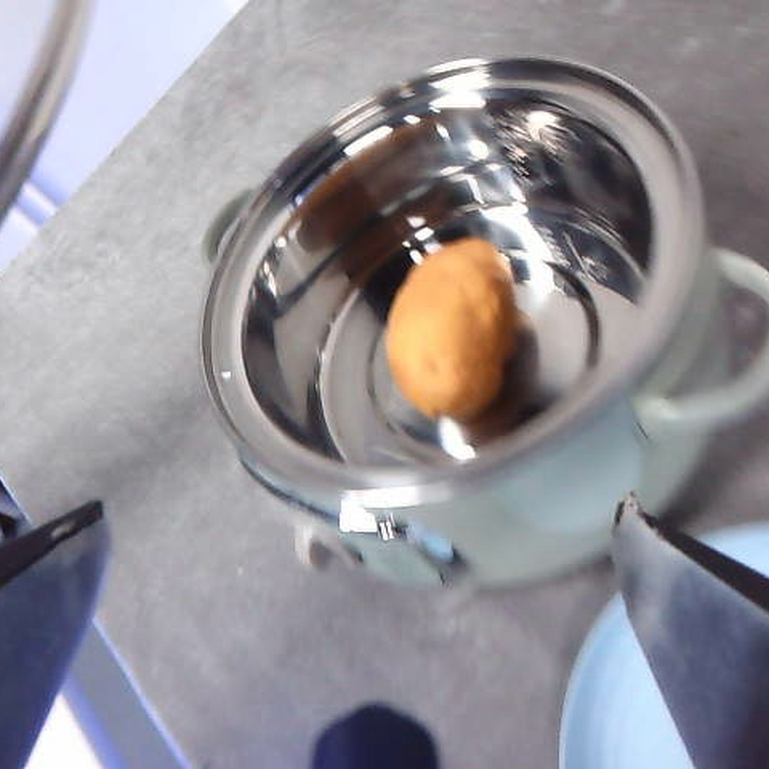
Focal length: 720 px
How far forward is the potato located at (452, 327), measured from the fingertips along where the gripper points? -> 21.5 cm.
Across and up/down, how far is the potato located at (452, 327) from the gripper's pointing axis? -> 4.3 cm right; 2.8 cm down.
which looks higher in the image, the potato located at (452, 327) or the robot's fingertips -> The potato located at (452, 327).
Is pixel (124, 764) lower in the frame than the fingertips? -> Yes.
